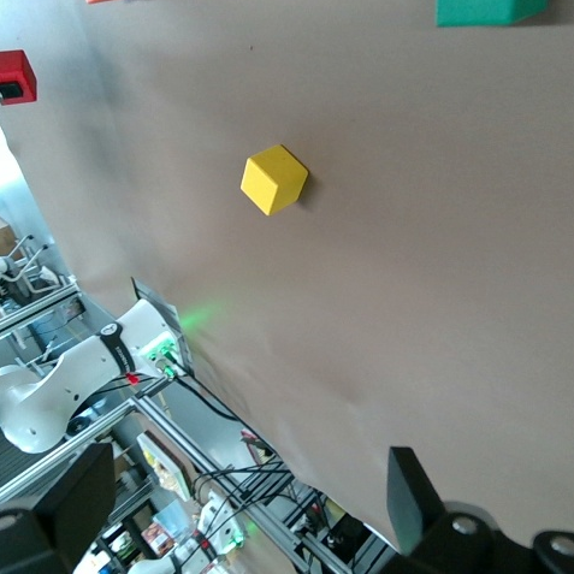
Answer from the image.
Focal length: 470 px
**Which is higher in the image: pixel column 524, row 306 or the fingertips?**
pixel column 524, row 306

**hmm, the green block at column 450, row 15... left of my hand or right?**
right

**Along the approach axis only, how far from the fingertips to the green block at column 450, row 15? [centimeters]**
14.2 cm

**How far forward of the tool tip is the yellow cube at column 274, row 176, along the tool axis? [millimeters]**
349 mm

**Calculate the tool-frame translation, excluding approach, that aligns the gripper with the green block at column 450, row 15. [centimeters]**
right 11.2 cm, then up 21.1 cm

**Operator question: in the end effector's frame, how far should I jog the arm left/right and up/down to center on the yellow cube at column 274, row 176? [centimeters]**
right 0.1 cm, then up 13.8 cm

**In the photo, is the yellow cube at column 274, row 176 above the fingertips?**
yes

